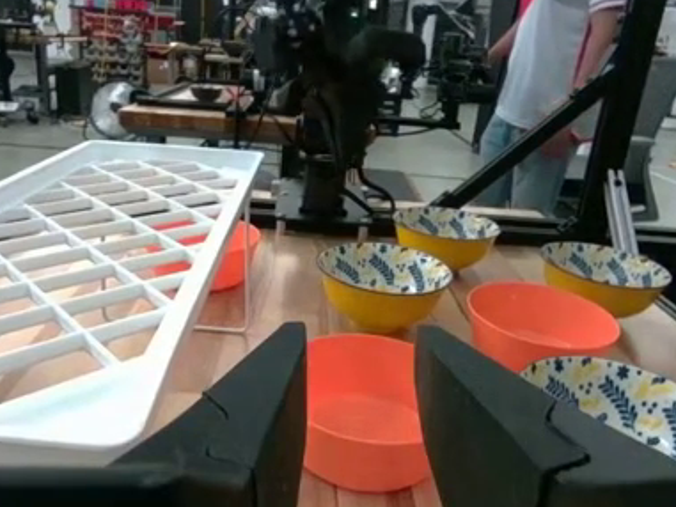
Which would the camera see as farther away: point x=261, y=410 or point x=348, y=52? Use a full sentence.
Comparing point x=348, y=52 and point x=261, y=410, the more distant object is point x=348, y=52.
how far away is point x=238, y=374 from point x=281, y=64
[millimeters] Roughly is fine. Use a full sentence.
Point x=281, y=64 and point x=238, y=374 sit about 506 mm from each other.
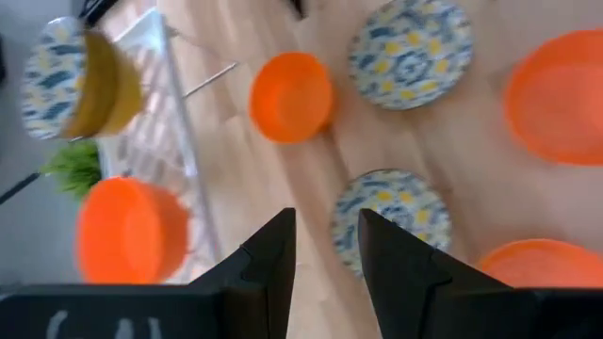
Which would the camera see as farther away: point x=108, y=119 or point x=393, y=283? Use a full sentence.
Comparing point x=393, y=283 and point x=108, y=119, the more distant object is point x=108, y=119.
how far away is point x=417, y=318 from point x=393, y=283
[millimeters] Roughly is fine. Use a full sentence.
Point x=393, y=283 and point x=417, y=318 sit about 12 mm from each other.
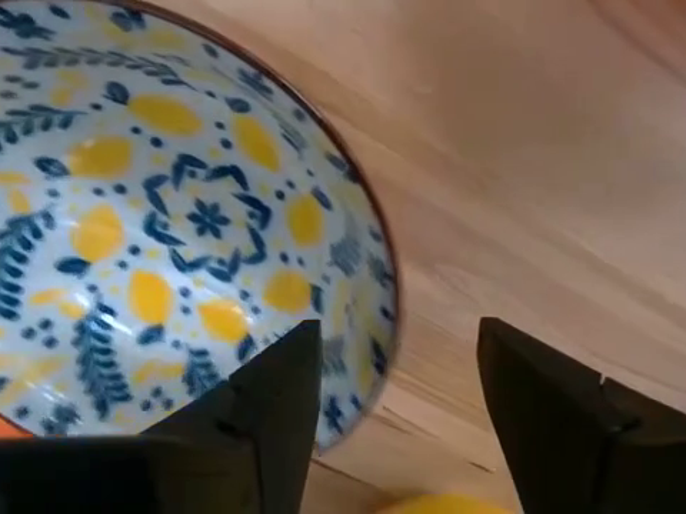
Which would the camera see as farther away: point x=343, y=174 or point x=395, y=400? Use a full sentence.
Comparing point x=395, y=400 and point x=343, y=174, the more distant object is point x=395, y=400.
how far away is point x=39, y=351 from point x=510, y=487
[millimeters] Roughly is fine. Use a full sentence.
Point x=510, y=487 and point x=39, y=351 sit about 192 mm from each other.
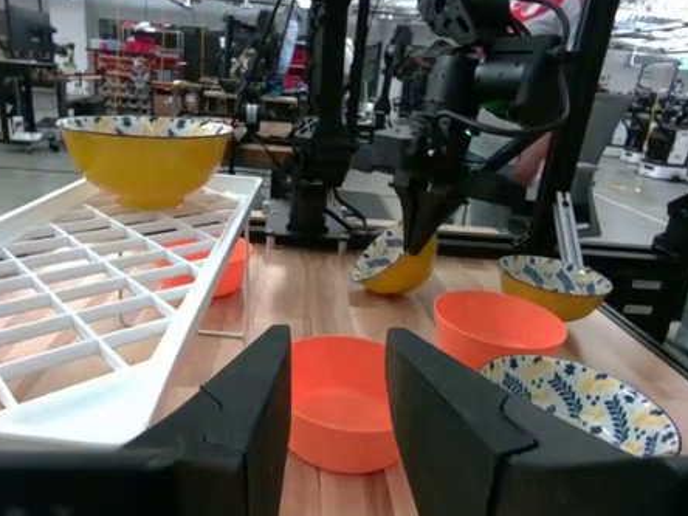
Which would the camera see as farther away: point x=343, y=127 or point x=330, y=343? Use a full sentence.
Comparing point x=330, y=343 and point x=343, y=127, the more distant object is point x=343, y=127.
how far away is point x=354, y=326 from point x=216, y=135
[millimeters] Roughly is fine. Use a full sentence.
Point x=216, y=135 and point x=354, y=326 sit about 252 mm from each other.
